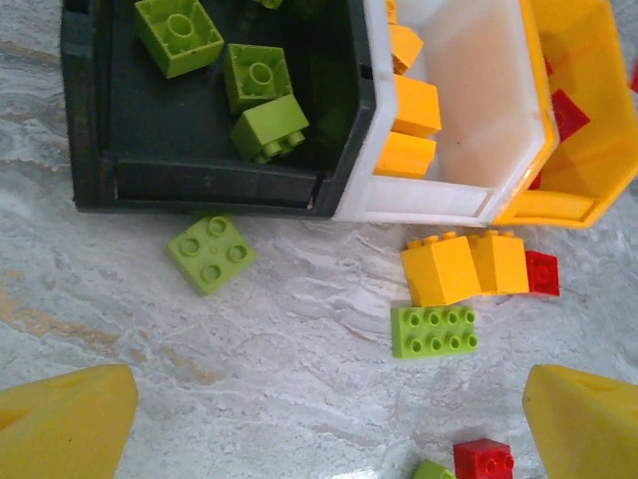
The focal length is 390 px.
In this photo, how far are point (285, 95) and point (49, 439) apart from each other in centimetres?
18.1

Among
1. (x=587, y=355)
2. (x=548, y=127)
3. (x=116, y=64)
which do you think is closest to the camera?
(x=116, y=64)

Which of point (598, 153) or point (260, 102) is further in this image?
point (598, 153)

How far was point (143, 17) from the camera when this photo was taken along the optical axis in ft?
0.623

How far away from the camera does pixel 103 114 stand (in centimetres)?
15.7

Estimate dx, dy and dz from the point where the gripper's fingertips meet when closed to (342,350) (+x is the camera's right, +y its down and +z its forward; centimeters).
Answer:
(1.0, 3.1, 14.0)

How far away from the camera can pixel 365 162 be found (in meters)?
0.194

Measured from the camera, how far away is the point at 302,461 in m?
0.210

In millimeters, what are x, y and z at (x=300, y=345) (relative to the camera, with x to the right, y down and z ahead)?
(-13, 60, 222)

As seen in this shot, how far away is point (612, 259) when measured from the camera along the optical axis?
383mm

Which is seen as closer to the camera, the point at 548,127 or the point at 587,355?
the point at 548,127

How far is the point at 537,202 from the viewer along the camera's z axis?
0.901 feet

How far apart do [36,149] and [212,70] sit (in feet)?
0.329

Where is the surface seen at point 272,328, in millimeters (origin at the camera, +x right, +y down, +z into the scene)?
(-28, 49, 216)

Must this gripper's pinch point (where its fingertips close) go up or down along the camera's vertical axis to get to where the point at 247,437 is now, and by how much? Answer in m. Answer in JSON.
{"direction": "down", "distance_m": 0.066}

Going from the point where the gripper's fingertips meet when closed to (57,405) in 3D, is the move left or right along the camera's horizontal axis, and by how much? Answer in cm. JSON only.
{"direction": "left", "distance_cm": 4.9}

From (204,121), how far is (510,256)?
8.54 inches

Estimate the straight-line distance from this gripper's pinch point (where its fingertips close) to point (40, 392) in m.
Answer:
0.059

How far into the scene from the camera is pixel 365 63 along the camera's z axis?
7.02 inches

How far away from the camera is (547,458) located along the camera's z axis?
8.5cm

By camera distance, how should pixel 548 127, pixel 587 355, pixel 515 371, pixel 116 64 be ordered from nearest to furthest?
pixel 116 64, pixel 548 127, pixel 515 371, pixel 587 355

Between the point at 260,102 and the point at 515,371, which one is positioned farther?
the point at 515,371

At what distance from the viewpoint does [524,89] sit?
23.5 centimetres

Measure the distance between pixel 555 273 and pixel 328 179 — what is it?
216 millimetres

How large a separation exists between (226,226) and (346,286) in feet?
0.287

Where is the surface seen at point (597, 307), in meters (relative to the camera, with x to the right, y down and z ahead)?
(0.252, 0.062, 0.357)

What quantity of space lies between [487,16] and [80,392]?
0.987 ft
